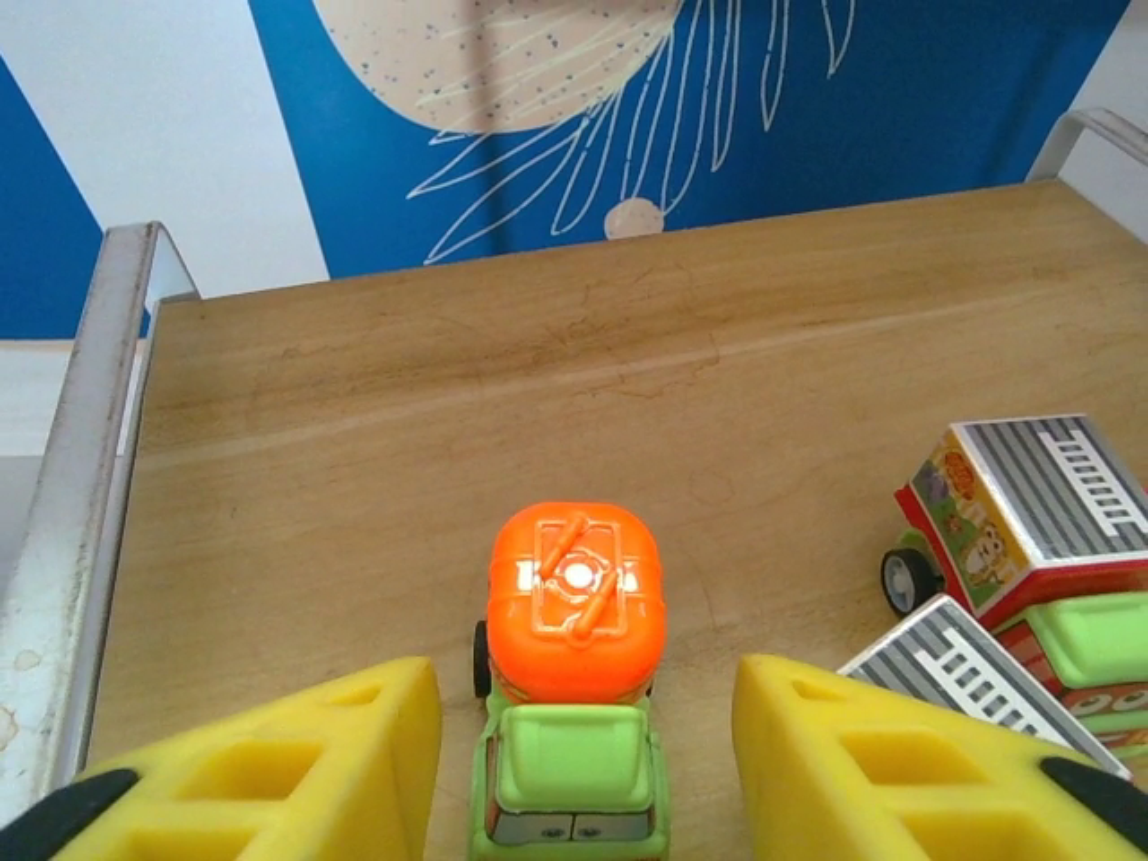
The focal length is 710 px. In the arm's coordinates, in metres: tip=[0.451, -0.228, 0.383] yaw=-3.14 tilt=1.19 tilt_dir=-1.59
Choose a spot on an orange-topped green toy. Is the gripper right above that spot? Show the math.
Orange-topped green toy: pixel (574, 619)
Going straight down, the gripper lands at: (586, 692)
Gap right in the image ≈ -0.002 m
Gap up in the image ≈ 0.007 m
Image right, in the arm's axes = (cos(yaw), sin(yaw)) = (cos(-3.14), sin(-3.14)) = (-1.000, -0.002)
Image up, in the arm's axes = (-sin(yaw), cos(yaw)) = (0.002, -1.000)
Move = gap right × image right + gap up × image up = -0.002 × (-1.000, -0.002) + 0.007 × (0.002, -1.000) = (0.002, -0.007) m
Target = tip + move = (0.451, -0.228) + (0.002, -0.007) = (0.453, -0.235) m
Distance to move = √(0.002² + (-0.007)²) = 0.007 m
Lined up (within 0.02 m)? 0.007 < 0.02, so yes
